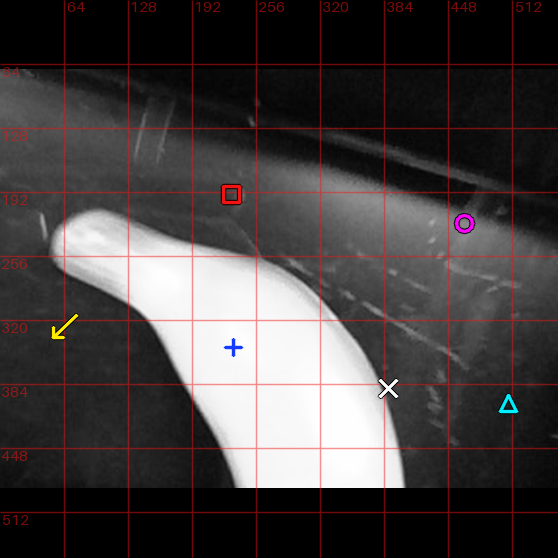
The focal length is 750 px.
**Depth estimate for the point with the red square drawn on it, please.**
around 7.2 inches

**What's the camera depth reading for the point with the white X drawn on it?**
around 7.7 inches

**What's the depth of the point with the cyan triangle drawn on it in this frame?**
around 7.9 inches

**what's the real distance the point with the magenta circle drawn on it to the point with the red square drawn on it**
around 2.3 inches

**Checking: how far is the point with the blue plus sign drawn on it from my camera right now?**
around 6.3 inches

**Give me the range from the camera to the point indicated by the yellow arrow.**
around 7.1 inches

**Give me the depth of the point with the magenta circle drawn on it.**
around 7.6 inches

